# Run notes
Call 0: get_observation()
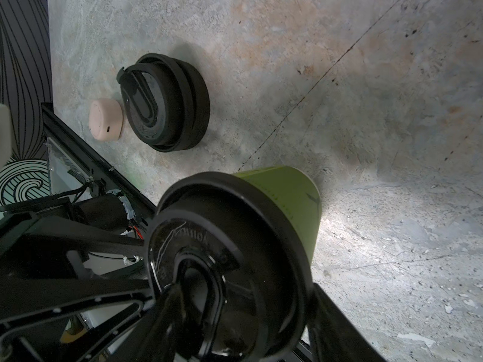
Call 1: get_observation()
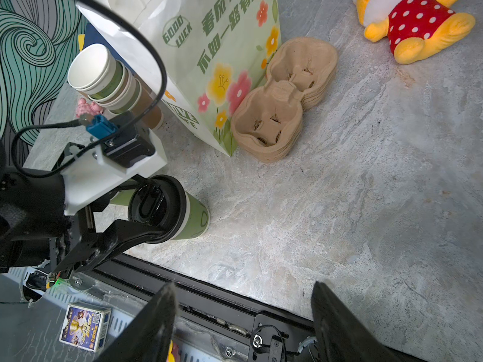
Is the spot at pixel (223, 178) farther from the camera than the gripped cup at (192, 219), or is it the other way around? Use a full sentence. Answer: Out of the spot at pixel (223, 178) and the gripped cup at (192, 219), the one further from the camera is the spot at pixel (223, 178).
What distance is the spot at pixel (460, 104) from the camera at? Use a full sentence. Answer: In camera coordinates, the spot at pixel (460, 104) has a depth of 320mm.
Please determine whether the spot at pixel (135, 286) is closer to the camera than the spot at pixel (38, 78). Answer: Yep.
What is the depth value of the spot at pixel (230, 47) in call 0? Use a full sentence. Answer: The spot at pixel (230, 47) in call 0 appears at a camera distance of 185mm.
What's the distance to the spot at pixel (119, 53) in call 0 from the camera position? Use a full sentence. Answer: The camera is separated from the spot at pixel (119, 53) in call 0 by 268mm.
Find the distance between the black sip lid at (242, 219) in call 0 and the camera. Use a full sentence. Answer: The black sip lid at (242, 219) in call 0 is at a depth of 76mm.
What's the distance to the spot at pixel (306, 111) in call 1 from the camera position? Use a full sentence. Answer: Looking through the camera, the spot at pixel (306, 111) in call 1 is about 394mm away.
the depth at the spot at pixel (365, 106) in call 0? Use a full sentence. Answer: Relative to the camera, the spot at pixel (365, 106) in call 0 sits at a depth of 142mm.
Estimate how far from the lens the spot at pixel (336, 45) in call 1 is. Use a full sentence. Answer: Looking through the camera, the spot at pixel (336, 45) in call 1 is about 417mm away.
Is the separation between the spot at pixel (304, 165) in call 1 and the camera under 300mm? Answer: Nope.
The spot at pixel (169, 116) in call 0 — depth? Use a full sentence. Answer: The spot at pixel (169, 116) in call 0 has a depth from the camera of 184mm.
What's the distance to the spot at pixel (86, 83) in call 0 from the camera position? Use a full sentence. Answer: From where the picture was taken, the spot at pixel (86, 83) in call 0 is about 324mm away.
